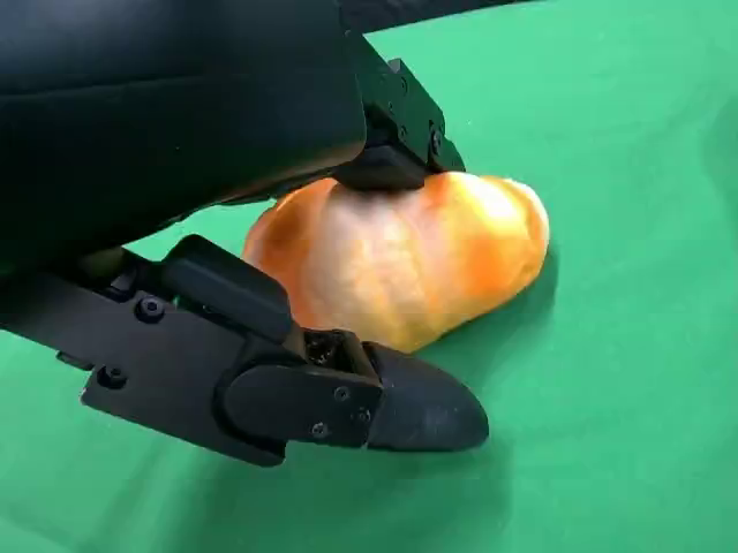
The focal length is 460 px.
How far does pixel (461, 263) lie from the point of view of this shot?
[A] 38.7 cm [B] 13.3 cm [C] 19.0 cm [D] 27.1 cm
B

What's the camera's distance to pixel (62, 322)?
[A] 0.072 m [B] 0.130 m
A

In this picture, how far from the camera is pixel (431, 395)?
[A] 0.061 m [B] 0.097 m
B

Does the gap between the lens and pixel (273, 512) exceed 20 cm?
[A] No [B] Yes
A

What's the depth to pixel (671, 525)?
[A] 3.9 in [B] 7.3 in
A

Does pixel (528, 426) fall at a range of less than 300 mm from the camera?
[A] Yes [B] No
A

